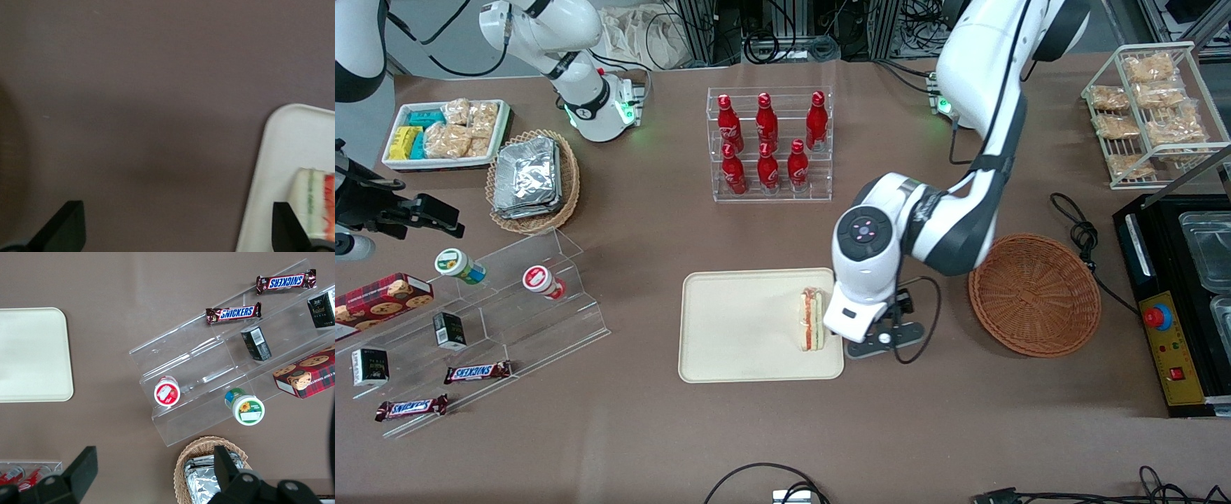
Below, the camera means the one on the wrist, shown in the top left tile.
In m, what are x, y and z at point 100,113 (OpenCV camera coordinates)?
(-0.078, -0.015, 0.393)

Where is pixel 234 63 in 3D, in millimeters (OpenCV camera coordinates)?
(76, -70, 350)

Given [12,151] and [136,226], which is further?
[12,151]

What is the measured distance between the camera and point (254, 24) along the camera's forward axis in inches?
13.43

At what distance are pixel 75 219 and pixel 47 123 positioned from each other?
0.285 m

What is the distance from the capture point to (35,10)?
1.325ft

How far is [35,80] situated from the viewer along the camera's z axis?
0.410 meters

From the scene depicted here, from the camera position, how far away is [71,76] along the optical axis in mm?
398

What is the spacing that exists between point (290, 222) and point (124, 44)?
30.5 cm

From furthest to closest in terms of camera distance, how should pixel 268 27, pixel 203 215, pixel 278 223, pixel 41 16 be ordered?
pixel 41 16 > pixel 203 215 > pixel 268 27 > pixel 278 223

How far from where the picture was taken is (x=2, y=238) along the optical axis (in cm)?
43.4

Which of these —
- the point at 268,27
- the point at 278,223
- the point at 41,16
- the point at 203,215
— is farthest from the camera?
the point at 41,16

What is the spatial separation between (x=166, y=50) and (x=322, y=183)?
224 mm

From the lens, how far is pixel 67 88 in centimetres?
40.0

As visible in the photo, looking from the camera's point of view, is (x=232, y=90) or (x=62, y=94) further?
(x=62, y=94)

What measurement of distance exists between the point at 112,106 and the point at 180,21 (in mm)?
129

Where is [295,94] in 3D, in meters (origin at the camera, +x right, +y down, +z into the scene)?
(0.140, -0.034, 0.336)

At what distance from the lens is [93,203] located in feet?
1.322

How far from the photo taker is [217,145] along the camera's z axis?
0.362 m

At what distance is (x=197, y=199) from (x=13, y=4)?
328mm

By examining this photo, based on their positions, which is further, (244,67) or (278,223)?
(244,67)

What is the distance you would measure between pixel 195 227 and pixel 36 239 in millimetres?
273

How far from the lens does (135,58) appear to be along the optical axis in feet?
1.238
